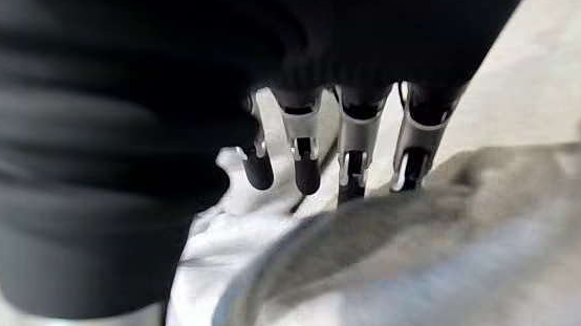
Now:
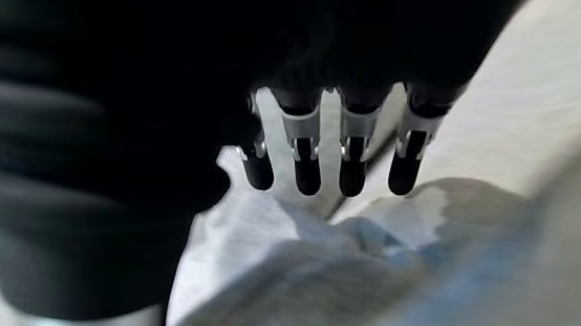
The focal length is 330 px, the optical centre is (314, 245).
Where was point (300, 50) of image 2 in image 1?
on the gripper
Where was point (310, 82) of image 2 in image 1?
on the gripper
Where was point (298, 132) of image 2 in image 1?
on the gripper
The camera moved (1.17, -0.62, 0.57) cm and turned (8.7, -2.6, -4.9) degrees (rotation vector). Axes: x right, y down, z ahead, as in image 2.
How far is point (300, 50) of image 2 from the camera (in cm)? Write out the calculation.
In image 1: it moves with the camera, so can't triangulate
Estimated depth ≈ 5.5 cm
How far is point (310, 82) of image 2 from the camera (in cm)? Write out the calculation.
In image 1: it moves with the camera, so can't triangulate
Estimated depth ≈ 7.3 cm
